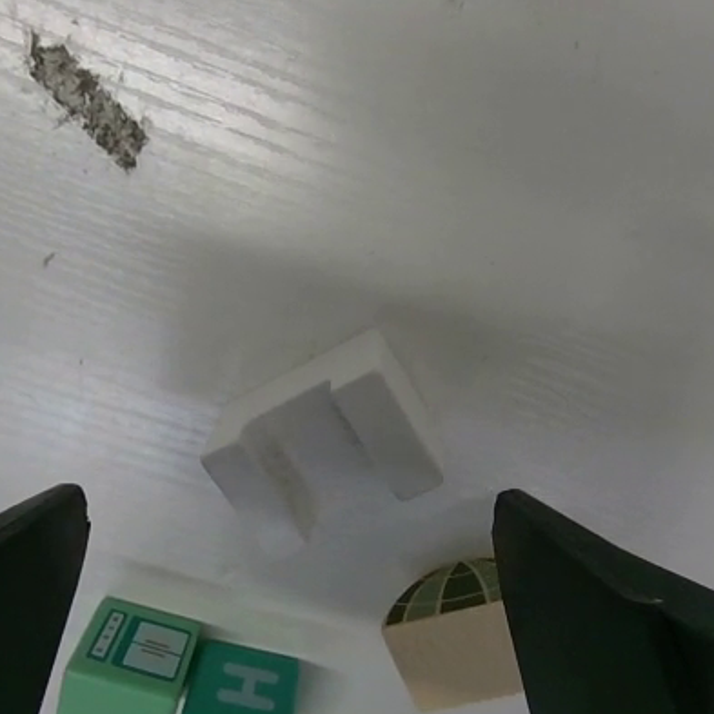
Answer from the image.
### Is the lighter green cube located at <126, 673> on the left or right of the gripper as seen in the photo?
left

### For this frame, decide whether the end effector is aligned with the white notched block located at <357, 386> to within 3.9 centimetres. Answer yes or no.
yes

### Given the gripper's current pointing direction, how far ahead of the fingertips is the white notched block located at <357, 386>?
24 millimetres

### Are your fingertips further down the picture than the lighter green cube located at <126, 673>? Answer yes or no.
no

